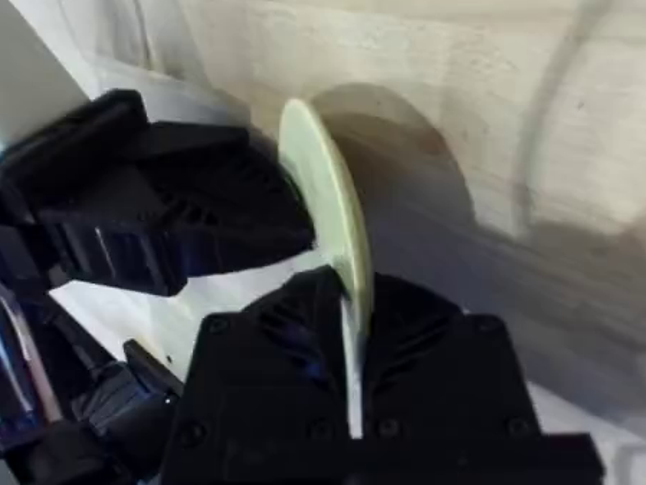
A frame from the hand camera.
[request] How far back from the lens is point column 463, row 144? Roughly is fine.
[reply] Point column 463, row 144 sits about 7 inches away.
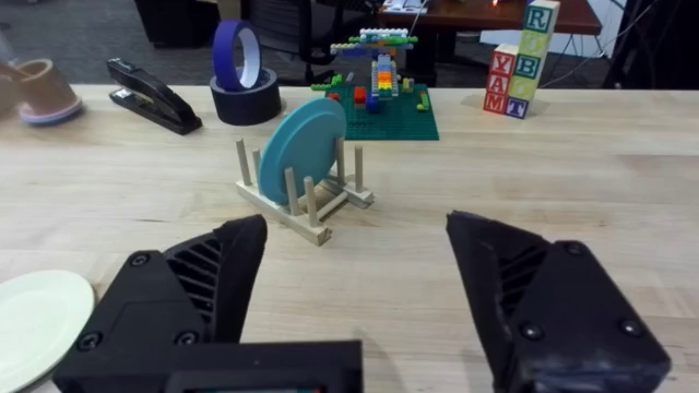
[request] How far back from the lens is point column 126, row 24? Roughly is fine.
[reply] Point column 126, row 24 sits about 141 inches away.
